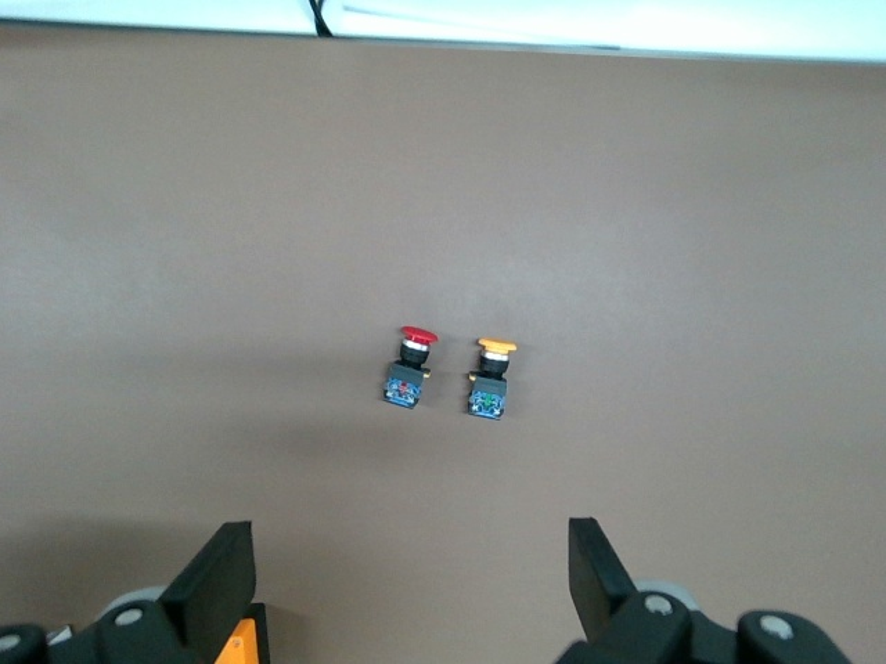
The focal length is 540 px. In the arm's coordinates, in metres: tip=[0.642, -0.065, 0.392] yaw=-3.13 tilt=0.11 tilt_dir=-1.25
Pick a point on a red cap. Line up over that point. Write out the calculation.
Red cap: pixel (417, 335)
Spot straight below the gripper: (446, 388)
Gap right in the picture ≈ -0.026 m
Gap up in the picture ≈ 0.056 m
Picture right, in the arm's axes = (cos(yaw), sin(yaw)) = (cos(-3.13), sin(-3.13)) = (-1.000, -0.012)
Picture up, in the arm's axes = (-sin(yaw), cos(yaw)) = (0.012, -1.000)
Move = gap right * picture right + gap up * picture up = -0.026 * (-1.000, -0.012) + 0.056 * (0.012, -1.000) = (0.027, -0.056) m
Goal = tip + move = (0.642, -0.065) + (0.027, -0.056) = (0.669, -0.121) m
Length of the move = sqrt(0.027^2 + (-0.056)^2) = 0.062 m
Lined up before the move (within 0.02 m)? 0.062 >= 0.02, so no
